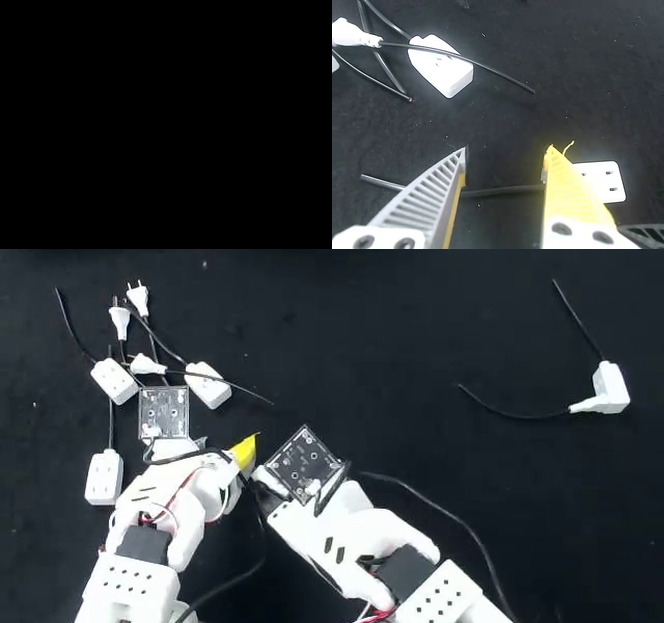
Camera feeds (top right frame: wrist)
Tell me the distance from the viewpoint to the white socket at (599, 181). Approx. 6.7 inches
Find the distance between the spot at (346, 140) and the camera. Approx. 6.6 inches
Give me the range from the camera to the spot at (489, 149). Approx. 7.2 inches
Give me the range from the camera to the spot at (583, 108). Approx. 8.4 inches
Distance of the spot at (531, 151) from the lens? Approx. 7.4 inches
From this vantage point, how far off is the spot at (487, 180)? Approx. 6.9 inches
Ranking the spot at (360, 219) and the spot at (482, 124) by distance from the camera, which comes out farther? The spot at (482, 124)
